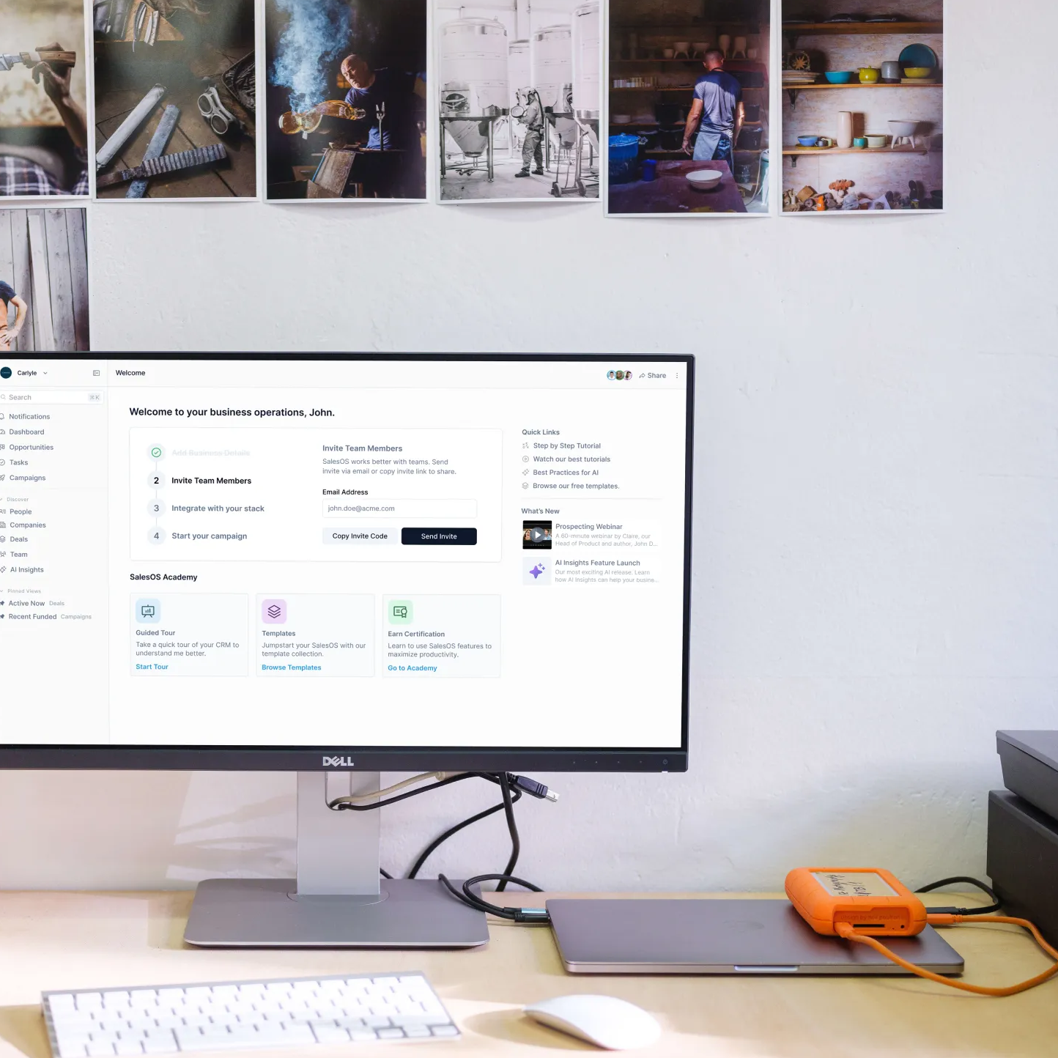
What depth would a depth sensor at the camera report for the monitor stand at 335,892?
a) 0.74 m
b) 1.51 m
Answer: b)
How long would the silver laptop at 720,940 be if I held it up to a ruler?
a) 1.12 m
b) 0.73 m
c) 0.30 m
d) 0.47 m
Answer: c)
Give me the depth of the white keyboard at 244,1015.
a) 1.88 m
b) 0.87 m
c) 0.59 m
d) 1.27 m
Answer: d)
If you measured the white keyboard at 244,1015 with a tape, what would you get along its longest side?
a) 0.27 m
b) 0.38 m
c) 0.54 m
d) 0.77 m
Answer: a)
